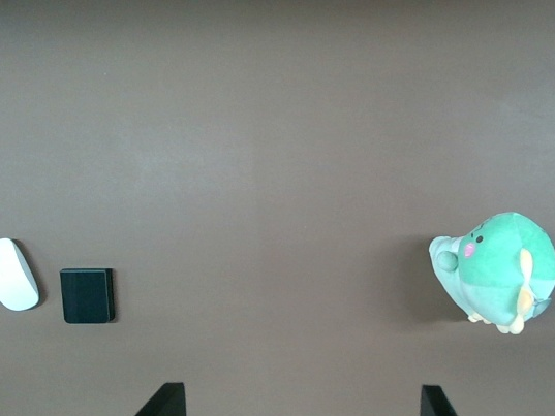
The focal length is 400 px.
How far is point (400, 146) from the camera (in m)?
0.579
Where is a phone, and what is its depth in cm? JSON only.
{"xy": [88, 295], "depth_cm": 60.6}
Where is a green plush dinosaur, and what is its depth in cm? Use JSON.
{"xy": [498, 266], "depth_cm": 41.6}
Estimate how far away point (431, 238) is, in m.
0.590
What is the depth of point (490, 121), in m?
0.570
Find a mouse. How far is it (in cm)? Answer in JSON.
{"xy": [18, 275], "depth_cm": 60.6}
